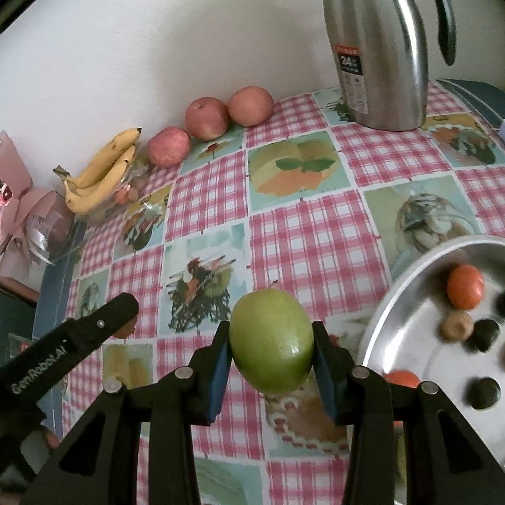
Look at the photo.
**Question:** I'm wondering whether the large oval green fruit is less wide than 10 millimetres. Answer yes or no.
**Answer:** No

**Question:** Camera distance of the steel bowl, in millimetres?
**Answer:** 160 millimetres

**Question:** Next: the large oval green fruit or the tall stainless-steel thermos jug, which is closer to the camera?
**Answer:** The large oval green fruit

